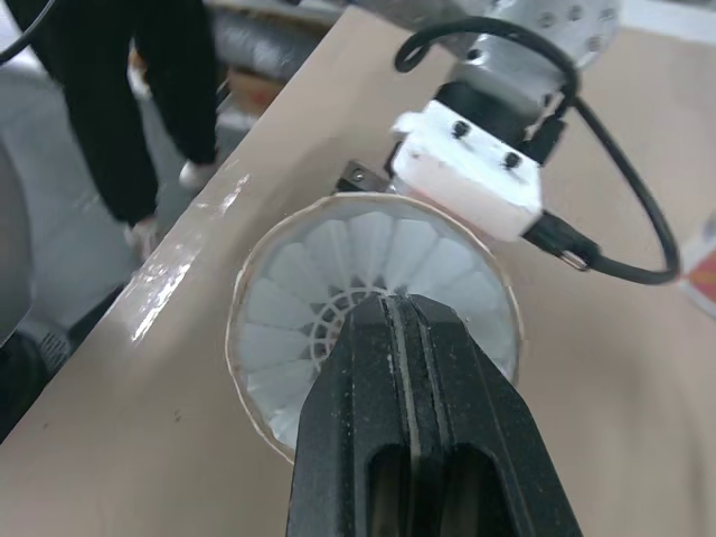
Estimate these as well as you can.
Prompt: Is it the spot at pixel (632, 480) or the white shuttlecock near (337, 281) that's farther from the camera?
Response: The spot at pixel (632, 480).

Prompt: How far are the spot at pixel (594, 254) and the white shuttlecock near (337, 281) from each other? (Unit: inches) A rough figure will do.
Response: 4 in.

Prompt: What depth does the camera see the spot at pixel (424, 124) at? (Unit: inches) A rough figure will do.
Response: 5 in.

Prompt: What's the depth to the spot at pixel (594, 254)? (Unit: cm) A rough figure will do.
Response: 16 cm.

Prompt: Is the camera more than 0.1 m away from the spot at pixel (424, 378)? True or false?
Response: False.

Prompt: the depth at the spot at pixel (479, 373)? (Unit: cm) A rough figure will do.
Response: 7 cm.

